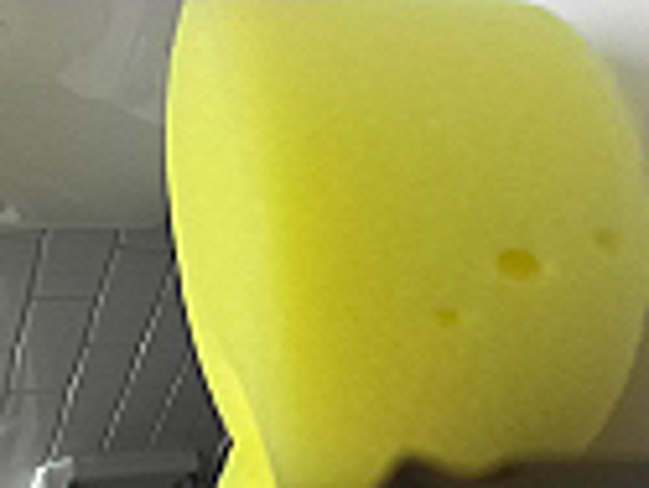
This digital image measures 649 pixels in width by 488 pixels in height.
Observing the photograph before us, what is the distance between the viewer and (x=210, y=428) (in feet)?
2.705

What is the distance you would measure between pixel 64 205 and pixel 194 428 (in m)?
0.632

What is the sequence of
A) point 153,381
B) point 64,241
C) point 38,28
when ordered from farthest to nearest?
point 153,381
point 64,241
point 38,28

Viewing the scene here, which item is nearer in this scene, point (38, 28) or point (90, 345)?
point (38, 28)

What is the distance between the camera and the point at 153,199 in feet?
1.037

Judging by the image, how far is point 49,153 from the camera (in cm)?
25.1

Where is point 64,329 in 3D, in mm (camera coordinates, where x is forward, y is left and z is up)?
(540, 330, -109)

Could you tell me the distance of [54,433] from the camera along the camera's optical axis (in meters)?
0.626

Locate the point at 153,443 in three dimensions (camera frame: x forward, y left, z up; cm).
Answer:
(76.3, 30.1, -35.3)

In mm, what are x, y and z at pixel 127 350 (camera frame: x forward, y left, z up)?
(614, 280, -152)

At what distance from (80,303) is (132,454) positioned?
0.365 metres

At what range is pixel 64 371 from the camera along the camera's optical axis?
575 mm

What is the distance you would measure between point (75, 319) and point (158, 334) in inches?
4.84

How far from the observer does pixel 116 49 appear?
0.239 metres

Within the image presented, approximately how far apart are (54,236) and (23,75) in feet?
0.984

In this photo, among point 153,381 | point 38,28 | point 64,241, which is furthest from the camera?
point 153,381

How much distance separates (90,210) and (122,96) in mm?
90

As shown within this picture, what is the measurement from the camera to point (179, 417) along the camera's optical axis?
29.83 inches

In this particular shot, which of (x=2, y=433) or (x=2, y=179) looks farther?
(x=2, y=433)

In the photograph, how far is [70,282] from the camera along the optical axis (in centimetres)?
51.0

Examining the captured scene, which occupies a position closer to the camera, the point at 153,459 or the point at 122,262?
the point at 122,262

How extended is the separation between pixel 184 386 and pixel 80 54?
0.604 m

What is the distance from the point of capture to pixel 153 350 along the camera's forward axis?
640 millimetres
